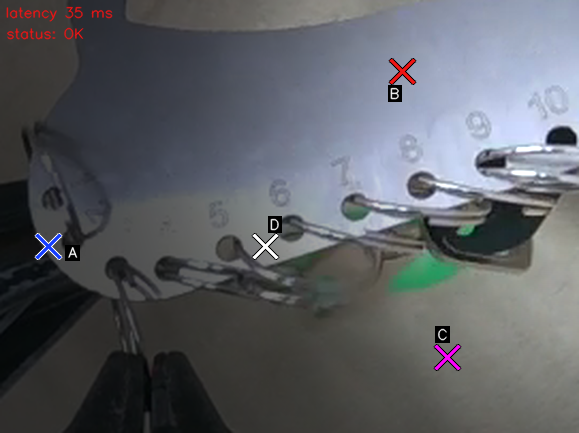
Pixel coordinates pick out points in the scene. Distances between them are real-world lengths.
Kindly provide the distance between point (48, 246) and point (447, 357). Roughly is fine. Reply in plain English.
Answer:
Close to 4 inches.
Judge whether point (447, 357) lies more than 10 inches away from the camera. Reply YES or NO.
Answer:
NO
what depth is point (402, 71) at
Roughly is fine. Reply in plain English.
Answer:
Roughly 6 inches from the viewpoint.
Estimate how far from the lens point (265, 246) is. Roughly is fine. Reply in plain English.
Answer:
Depth: 6 inches.
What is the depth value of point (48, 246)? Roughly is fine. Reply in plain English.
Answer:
Estimated at 6 inches.
